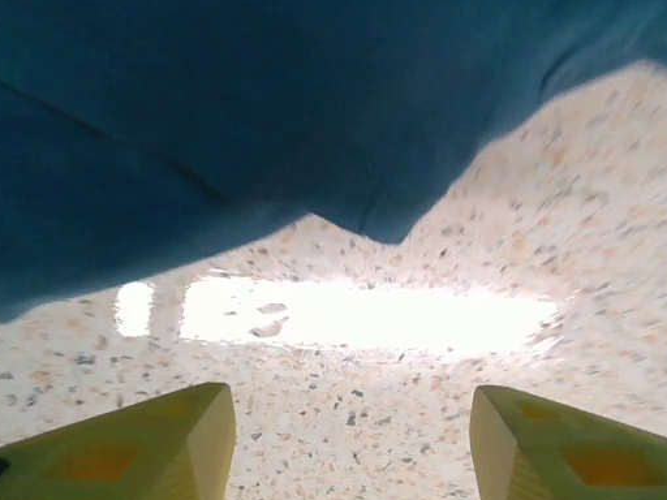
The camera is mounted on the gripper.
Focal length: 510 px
[request] Estimate the camera's range to the surface at (x=605, y=9).
[reply] Roughly 13.1 centimetres.
[request] Please report the distance between the lens and the surface at (x=279, y=94).
[reply] Maybe 13.3 centimetres.
[request] depth of the surface at (x=257, y=163)
[reply] Depth: 13.9 centimetres.
[request] What distance separates the surface at (x=502, y=26) from the camera?
[reply] Approximately 13.0 centimetres.
[request] Would you say the surface at (x=513, y=151) sits under 6 centimetres away from the camera? Write 1 for yes and 0 for no.
[reply] 0
[request] what's the real distance the surface at (x=257, y=163) to the surface at (x=524, y=250)
[reply] Roughly 8.6 centimetres in a straight line.
[request] what is distance of the surface at (x=347, y=253) to the camera
[reply] The surface at (x=347, y=253) sits about 15.2 centimetres away.
